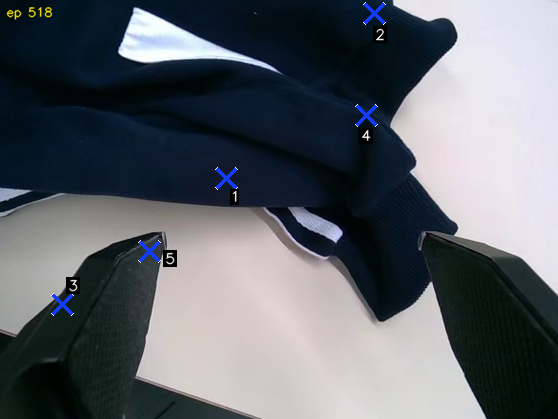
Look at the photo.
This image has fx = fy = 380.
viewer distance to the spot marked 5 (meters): 0.091
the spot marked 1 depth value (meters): 0.161
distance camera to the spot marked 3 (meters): 0.061
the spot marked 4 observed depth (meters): 0.165
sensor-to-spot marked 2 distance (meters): 0.189
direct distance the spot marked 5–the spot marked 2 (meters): 0.167
